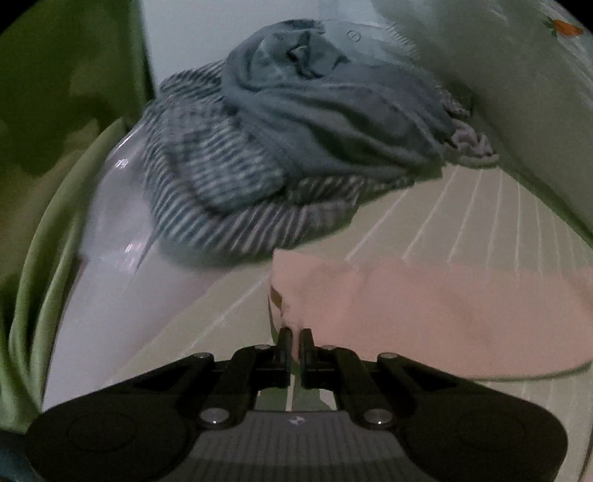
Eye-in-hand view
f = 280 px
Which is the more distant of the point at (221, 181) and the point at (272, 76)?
the point at (272, 76)

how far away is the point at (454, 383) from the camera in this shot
7.0 centimetres

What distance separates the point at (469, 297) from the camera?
19.2 centimetres

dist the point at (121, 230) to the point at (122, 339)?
10.3 centimetres

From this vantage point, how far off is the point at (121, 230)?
20.9 centimetres

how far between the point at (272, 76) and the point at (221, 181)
19.9 centimetres

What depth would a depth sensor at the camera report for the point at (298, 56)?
31.1 centimetres

